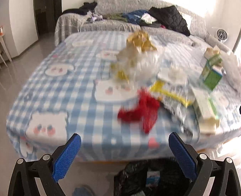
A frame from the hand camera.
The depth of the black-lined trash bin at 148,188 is 38 cm.
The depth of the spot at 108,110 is 19 cm.
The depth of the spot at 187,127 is 18 cm.
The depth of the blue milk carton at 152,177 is 38 cm.
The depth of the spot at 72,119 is 17 cm.
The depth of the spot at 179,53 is 42 cm.
